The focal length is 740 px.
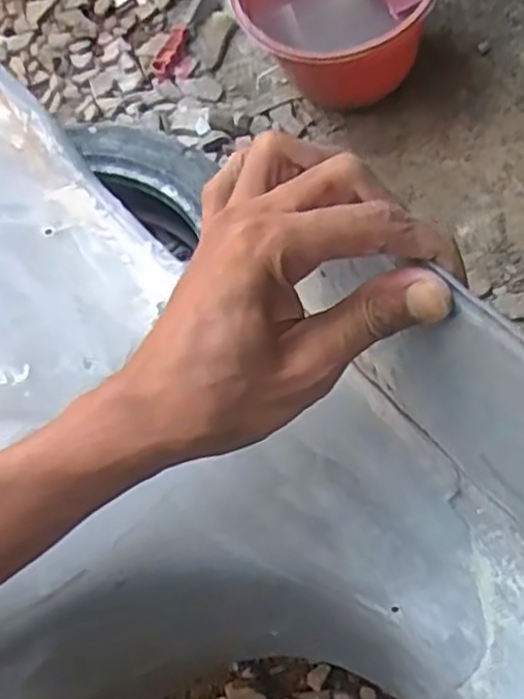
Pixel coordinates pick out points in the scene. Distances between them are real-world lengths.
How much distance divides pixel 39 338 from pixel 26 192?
0.12 metres

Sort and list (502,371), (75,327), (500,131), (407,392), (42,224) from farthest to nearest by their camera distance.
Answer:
(500,131)
(42,224)
(75,327)
(407,392)
(502,371)

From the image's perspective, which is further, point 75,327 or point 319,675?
point 319,675

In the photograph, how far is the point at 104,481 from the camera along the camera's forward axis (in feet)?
0.94

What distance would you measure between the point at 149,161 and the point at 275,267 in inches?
23.33

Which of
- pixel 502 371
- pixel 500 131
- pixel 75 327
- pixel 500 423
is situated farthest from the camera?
pixel 500 131

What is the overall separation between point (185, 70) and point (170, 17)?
0.397 ft

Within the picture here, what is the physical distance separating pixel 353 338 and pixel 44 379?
203 mm

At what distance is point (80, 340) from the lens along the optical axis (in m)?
0.43

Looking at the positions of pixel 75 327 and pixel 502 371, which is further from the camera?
pixel 75 327

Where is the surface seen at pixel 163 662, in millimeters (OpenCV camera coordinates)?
(-57, 182, 423)

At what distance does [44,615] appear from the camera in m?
0.35

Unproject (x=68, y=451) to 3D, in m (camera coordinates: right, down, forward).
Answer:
(-0.073, 0.039, 0.285)

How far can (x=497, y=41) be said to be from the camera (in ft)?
3.20

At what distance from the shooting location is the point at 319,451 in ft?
1.27

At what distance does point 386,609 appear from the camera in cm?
35.3

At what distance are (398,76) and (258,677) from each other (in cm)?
71.8

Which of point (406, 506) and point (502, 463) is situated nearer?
point (502, 463)

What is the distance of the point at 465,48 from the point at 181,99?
0.38 metres

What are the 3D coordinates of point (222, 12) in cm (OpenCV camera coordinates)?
(-5.2, -45.8, 106.0)

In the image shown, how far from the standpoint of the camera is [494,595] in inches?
13.66

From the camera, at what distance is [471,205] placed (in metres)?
0.88

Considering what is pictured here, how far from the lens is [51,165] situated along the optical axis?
512mm
